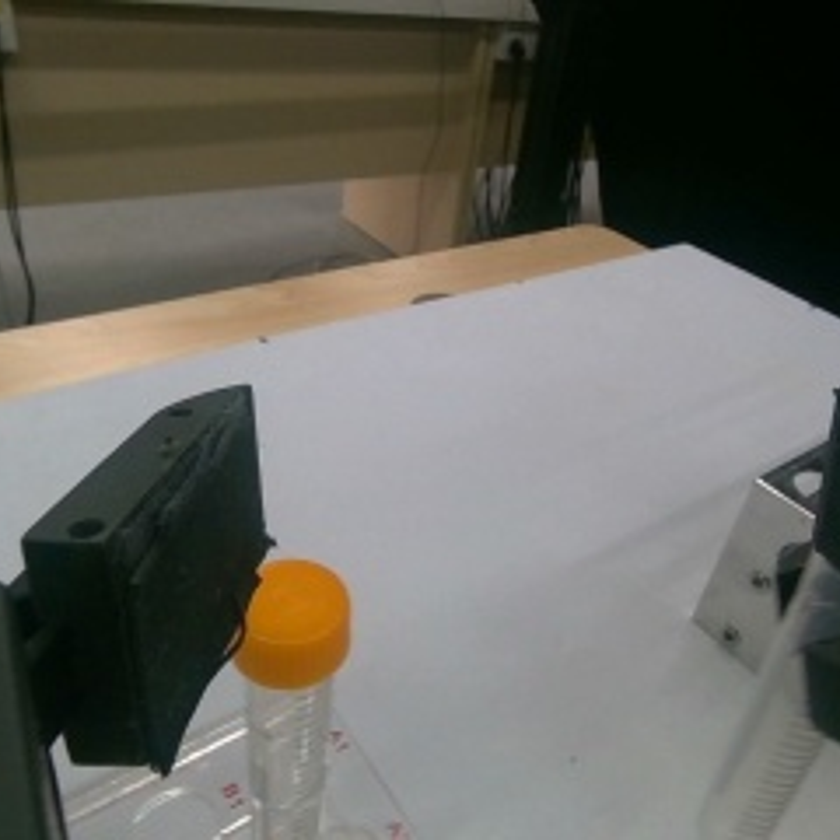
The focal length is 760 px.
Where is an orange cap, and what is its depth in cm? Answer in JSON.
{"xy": [295, 645], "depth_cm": 12.5}
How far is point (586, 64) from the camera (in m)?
1.470
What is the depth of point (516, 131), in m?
1.879
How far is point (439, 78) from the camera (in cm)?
172.0
